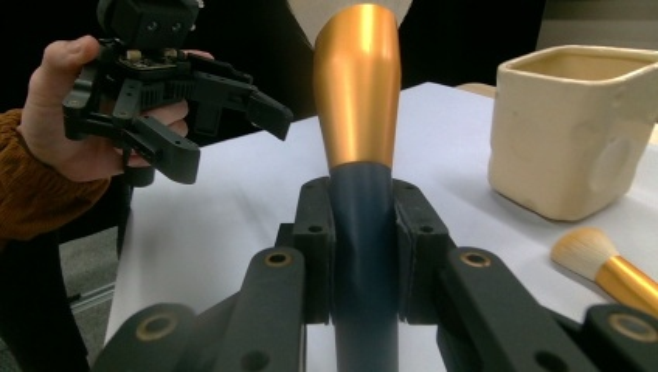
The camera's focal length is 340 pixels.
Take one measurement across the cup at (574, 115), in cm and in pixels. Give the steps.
Real size ≈ 13.5 cm
Endpoints: (567, 218), (580, 45)
Size in pixels = √((580 − 567)² + (218 − 45)²) = 173 px
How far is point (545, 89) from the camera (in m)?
0.216
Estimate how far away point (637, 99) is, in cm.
20.4
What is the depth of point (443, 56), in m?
1.005
